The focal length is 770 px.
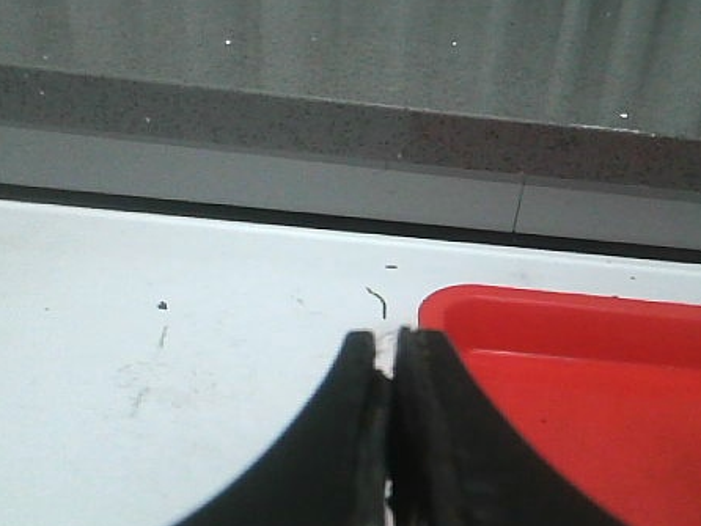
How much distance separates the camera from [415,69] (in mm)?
584

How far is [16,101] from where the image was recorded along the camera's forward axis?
0.52 meters

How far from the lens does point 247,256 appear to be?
0.51 meters

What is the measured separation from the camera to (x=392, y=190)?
53.9 cm

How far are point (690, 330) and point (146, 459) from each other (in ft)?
0.95

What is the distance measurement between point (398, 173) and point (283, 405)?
0.20 metres

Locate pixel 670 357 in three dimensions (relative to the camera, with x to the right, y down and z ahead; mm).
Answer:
(179, 53, 428)

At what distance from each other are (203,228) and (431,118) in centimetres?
17.4

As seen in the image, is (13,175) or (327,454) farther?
(13,175)

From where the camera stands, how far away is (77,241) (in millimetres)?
510

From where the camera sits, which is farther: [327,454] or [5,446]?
[5,446]

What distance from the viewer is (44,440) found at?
35.5 cm

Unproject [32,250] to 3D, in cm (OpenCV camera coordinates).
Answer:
(-19.7, -0.9, 49.6)

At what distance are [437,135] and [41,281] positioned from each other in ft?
0.85

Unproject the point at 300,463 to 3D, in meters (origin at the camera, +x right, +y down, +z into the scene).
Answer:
(-0.005, 0.021, 0.083)

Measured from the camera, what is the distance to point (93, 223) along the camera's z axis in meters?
0.53

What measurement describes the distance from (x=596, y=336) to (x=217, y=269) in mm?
233

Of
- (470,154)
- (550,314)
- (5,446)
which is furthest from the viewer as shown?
(470,154)

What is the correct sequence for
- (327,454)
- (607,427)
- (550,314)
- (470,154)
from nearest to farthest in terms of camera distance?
(327,454), (607,427), (550,314), (470,154)

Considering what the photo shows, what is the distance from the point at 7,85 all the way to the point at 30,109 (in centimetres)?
2.0

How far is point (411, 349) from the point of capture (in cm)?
11.3

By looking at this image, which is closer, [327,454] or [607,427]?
[327,454]

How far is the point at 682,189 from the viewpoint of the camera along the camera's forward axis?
1.692 feet
